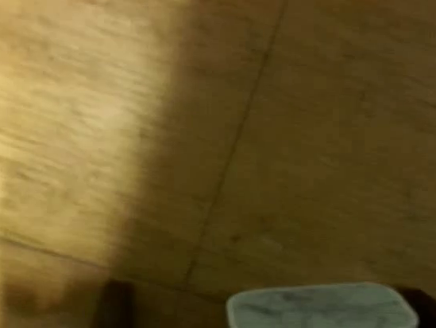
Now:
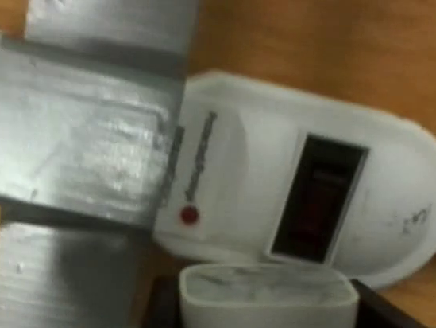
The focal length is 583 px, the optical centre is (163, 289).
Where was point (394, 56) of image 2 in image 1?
out of view
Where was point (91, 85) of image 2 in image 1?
out of view
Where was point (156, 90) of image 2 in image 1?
out of view
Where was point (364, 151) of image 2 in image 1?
out of view
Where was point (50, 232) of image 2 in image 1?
out of view
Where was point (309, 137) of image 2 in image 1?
out of view
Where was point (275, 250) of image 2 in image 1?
out of view
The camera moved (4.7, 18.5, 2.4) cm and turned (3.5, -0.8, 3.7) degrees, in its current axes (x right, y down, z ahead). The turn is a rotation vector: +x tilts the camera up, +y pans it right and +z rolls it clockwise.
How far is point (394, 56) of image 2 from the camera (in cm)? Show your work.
Match in image 1: out of view, so can't triangulate
Estimated depth ≈ 17.2 cm
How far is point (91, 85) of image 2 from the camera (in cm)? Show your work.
Match in image 1: out of view, so can't triangulate
Estimated depth ≈ 14.8 cm
